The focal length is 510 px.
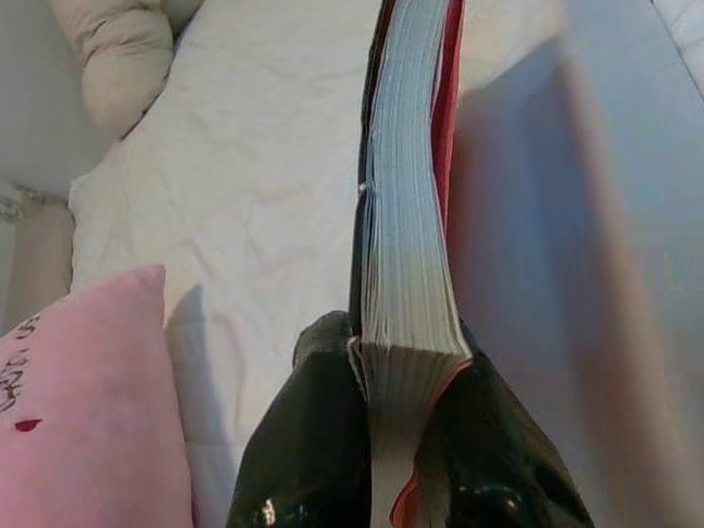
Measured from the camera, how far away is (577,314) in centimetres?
16.3

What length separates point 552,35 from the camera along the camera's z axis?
23.0 cm

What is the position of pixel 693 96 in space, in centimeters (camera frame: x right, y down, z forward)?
(11.5, -5.7, 17.2)

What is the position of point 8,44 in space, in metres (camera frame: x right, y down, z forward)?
(-0.609, -0.389, 0.888)

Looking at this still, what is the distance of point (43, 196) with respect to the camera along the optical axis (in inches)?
38.92

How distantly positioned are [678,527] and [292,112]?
1.192ft

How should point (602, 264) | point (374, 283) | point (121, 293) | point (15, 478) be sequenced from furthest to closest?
point (121, 293), point (15, 478), point (602, 264), point (374, 283)

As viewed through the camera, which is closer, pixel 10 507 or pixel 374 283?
pixel 374 283

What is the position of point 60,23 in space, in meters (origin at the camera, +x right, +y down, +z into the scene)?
(-0.499, -0.412, 0.861)

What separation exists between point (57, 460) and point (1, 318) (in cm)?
56.1

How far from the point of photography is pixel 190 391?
12.63 inches

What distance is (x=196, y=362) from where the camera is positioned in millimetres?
333

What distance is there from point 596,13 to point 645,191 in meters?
0.10

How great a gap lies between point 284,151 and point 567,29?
8.56 inches

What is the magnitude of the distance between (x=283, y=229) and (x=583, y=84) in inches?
7.54

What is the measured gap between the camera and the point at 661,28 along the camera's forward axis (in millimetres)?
192

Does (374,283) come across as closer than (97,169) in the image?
Yes

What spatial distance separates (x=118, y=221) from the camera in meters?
0.67

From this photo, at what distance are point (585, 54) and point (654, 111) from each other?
47mm

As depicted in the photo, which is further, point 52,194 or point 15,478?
point 52,194

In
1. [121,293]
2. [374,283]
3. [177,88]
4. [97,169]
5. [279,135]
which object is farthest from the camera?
[97,169]

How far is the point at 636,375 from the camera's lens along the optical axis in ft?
0.47

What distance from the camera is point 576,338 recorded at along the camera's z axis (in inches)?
6.31
